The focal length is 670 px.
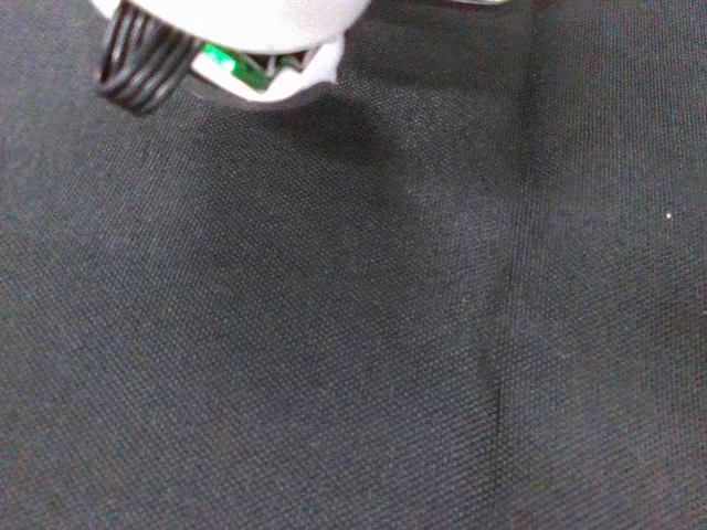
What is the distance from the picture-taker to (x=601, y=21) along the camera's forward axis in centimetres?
13.9

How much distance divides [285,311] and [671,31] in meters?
0.099

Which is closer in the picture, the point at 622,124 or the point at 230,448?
the point at 230,448

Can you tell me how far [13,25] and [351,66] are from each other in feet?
0.220

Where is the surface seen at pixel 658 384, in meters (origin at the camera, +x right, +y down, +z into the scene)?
(0.044, 0.017, 0.100)

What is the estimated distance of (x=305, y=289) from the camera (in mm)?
106

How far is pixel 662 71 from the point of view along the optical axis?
0.434 feet

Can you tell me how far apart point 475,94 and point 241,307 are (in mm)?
61

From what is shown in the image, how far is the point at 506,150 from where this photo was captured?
12.1cm

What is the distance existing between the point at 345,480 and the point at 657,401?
46 millimetres

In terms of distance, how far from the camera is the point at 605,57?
5.26 inches

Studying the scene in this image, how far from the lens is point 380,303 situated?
10.5cm

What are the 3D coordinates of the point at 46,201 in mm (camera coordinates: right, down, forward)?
(-51, -11, 113)

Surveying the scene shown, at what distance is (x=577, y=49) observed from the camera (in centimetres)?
13.5

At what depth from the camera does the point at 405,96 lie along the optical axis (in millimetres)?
127

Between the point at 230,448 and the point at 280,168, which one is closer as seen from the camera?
the point at 230,448

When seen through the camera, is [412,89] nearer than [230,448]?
No

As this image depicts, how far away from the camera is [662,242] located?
112 millimetres

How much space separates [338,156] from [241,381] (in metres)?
0.044

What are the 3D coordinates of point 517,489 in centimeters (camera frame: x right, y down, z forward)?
(2.2, 3.0, 9.1)

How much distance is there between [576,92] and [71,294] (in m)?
0.096
